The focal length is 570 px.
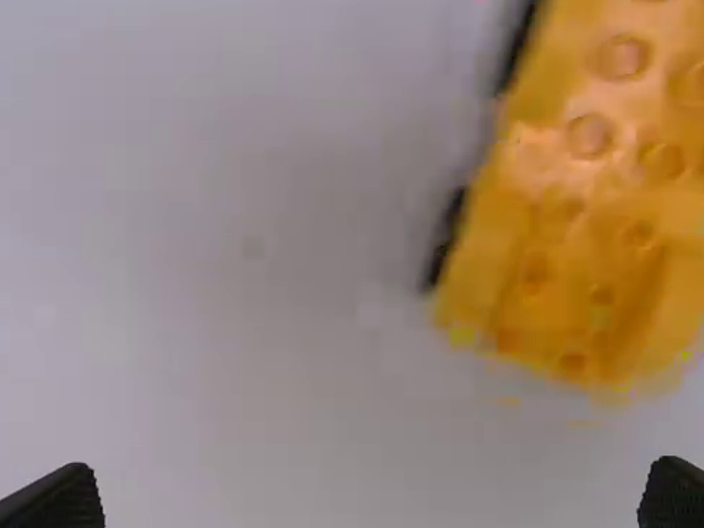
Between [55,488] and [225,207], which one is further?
[225,207]

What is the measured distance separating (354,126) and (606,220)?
67 mm

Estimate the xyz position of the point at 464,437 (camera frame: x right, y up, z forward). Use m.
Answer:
(0.034, -0.052, 0.167)

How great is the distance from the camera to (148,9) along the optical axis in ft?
0.487

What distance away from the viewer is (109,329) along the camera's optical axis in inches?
6.90

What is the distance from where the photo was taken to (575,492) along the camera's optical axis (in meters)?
0.167

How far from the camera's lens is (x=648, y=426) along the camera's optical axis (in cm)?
15.8

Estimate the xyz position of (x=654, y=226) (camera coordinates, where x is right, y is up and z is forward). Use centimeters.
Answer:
(6.4, 0.8, 11.8)

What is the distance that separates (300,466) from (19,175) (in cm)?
12.1

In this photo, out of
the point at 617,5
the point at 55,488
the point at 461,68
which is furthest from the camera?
the point at 461,68

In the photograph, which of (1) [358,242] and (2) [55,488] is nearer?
(2) [55,488]

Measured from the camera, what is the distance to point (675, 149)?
11.2 cm

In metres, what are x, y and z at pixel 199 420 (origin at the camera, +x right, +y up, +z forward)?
(-0.049, -0.050, 0.179)

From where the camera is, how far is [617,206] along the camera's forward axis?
0.385 ft

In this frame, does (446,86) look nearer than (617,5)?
No

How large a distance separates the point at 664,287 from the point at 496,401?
63 millimetres

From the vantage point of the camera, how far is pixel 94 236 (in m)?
0.168

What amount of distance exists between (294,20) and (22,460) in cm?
17.0

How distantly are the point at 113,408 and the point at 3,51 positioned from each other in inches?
4.29

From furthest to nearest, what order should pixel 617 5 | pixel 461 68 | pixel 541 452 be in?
1. pixel 541 452
2. pixel 461 68
3. pixel 617 5

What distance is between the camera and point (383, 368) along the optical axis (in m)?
0.165

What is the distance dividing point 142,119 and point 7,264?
0.065 meters

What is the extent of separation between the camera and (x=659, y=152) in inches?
4.43
